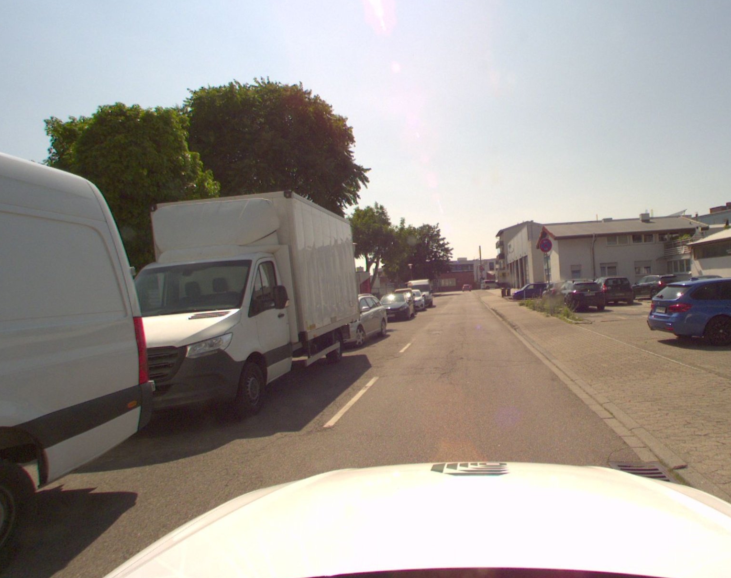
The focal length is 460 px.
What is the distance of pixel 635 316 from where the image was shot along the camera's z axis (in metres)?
15.5

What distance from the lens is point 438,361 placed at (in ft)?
31.6

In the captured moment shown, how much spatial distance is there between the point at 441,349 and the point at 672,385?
6.01 metres

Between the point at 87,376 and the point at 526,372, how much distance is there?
6.17m

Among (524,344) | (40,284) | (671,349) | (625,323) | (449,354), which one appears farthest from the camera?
(625,323)

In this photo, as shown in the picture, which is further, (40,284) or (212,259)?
(212,259)

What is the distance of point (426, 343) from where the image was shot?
12.7 meters

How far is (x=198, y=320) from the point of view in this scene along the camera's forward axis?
6.40 m

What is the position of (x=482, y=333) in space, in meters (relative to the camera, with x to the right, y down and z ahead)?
(3.90, 1.43, 14.71)

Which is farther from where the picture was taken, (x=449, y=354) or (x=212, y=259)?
(x=449, y=354)

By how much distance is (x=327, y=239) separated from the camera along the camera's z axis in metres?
9.98

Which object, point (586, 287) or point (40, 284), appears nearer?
point (40, 284)

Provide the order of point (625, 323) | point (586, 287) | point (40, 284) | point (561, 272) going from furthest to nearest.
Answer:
point (561, 272) → point (586, 287) → point (625, 323) → point (40, 284)

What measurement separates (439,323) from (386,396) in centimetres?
1228

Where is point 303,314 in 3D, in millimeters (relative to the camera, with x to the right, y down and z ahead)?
(-941, 413, 8151)

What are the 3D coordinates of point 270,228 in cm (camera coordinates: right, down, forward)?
(-140, -94, 780)

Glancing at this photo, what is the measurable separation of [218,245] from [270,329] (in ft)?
4.52

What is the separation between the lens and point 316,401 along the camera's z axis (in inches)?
284

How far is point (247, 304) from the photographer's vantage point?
6.75 m

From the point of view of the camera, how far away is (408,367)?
9.13 meters

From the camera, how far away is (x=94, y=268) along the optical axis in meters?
4.25

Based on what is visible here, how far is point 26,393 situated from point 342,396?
14.2ft

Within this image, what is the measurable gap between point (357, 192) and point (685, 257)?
2771 centimetres
